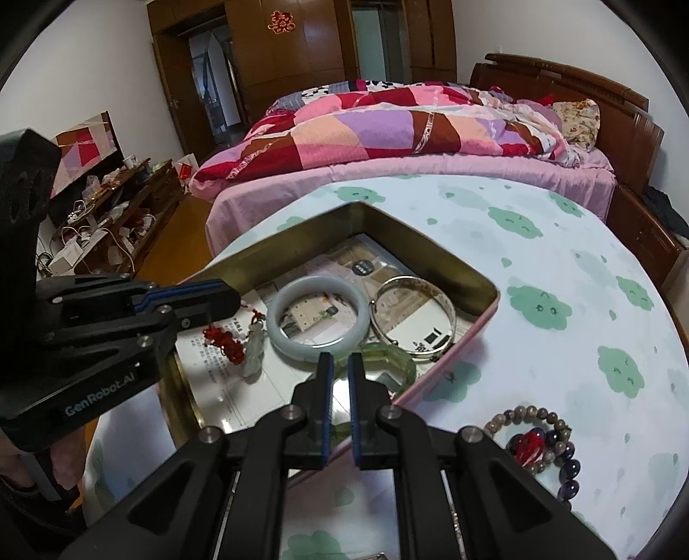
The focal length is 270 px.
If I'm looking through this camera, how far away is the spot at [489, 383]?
0.146 metres from the camera.

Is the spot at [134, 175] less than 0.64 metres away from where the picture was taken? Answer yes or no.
No

